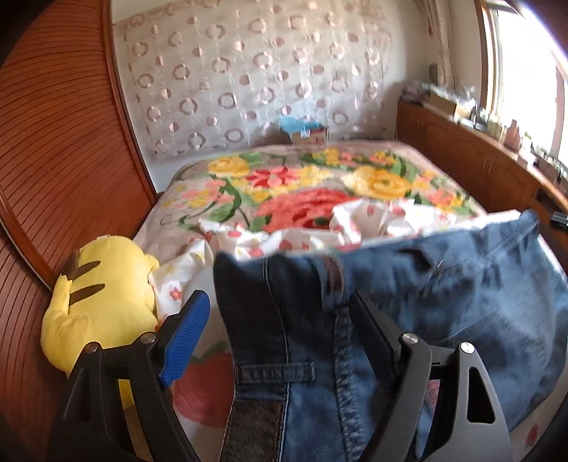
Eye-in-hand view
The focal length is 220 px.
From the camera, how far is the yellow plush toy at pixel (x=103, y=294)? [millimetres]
306 millimetres from the camera.
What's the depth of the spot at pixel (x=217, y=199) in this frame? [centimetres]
About 79.2 centimetres.
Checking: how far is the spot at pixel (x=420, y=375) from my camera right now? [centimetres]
Depth: 5.0 centimetres.
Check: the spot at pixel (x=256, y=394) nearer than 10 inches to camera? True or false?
true
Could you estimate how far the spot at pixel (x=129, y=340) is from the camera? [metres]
That's 0.280 metres.
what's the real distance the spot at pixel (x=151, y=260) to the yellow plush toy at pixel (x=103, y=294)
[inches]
Around 6.9 inches, point to point.
